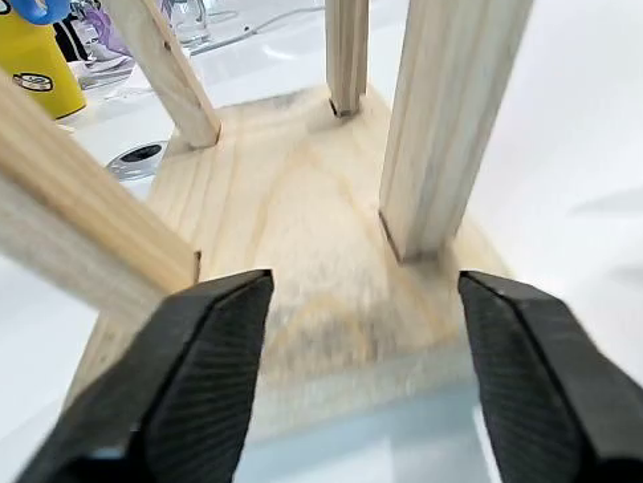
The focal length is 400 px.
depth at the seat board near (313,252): 14.1 cm
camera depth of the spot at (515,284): 7.9 cm
